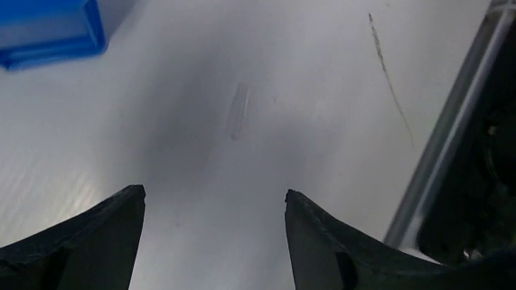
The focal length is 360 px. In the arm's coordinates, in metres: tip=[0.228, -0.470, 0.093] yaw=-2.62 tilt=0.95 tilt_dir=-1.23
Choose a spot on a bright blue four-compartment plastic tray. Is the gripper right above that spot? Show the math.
Bright blue four-compartment plastic tray: at (37, 16)
Where the gripper would land: (189, 190)
Error right in the picture: about -0.067 m
Error up in the picture: about 0.064 m
Picture right, in the arm's axes = (cos(yaw), sin(yaw)) = (cos(-2.62), sin(-2.62)) = (-0.867, -0.498)
Picture up, in the arm's axes = (-sin(yaw), cos(yaw)) = (0.498, -0.867)
Move = error right * picture right + error up * picture up = -0.067 * (-0.867, -0.498) + 0.064 * (0.498, -0.867) = (0.090, -0.022) m
New position = tip + move = (0.228, -0.470) + (0.090, -0.022) = (0.318, -0.492) m
Length of the move = sqrt(0.090^2 + (-0.022)^2) = 0.093 m
Lined up (within 0.02 m)? 0.093 >= 0.02, so no
